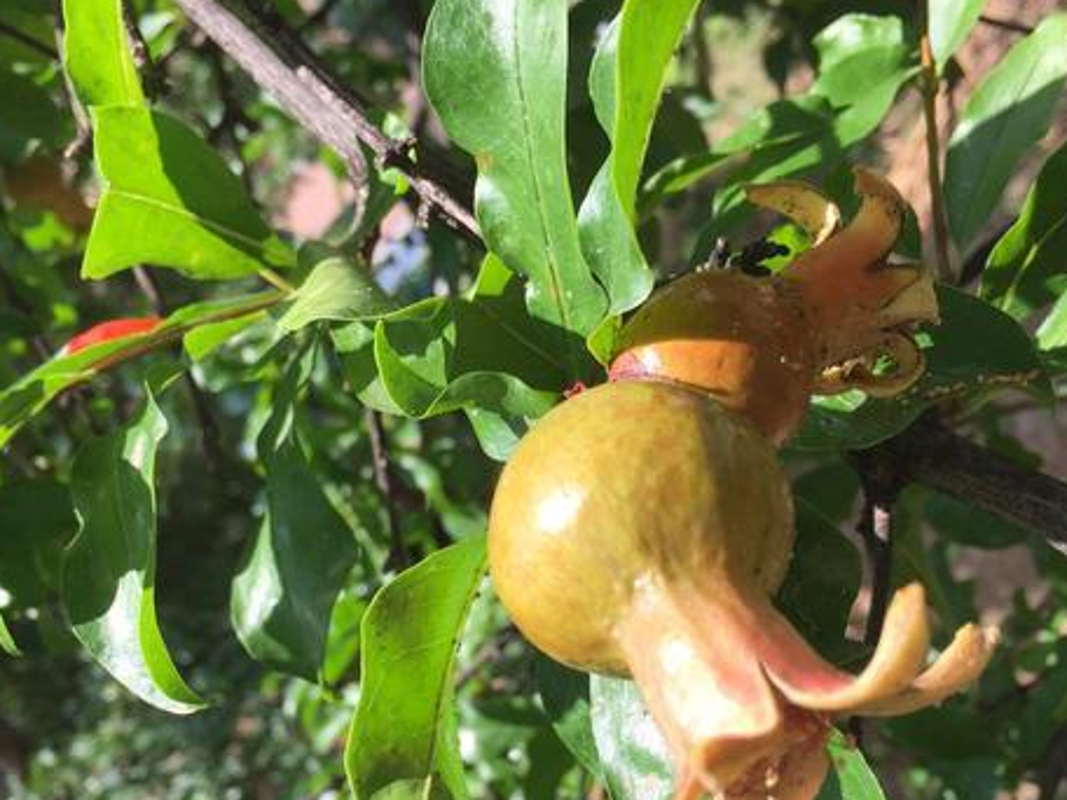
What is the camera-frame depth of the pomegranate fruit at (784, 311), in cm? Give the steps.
Edge pixels: (624, 323), (937, 321)
Physical size across the line of sight ~ 4.6 cm
Apparent size = sqrt((937 - 624)**2 + (323 - 321)**2) = 313 px
Focal length ~ 1420 px
Depth = focal length * physical size / apparent size = 1420 * 4.6 / 313 = 20.9 cm
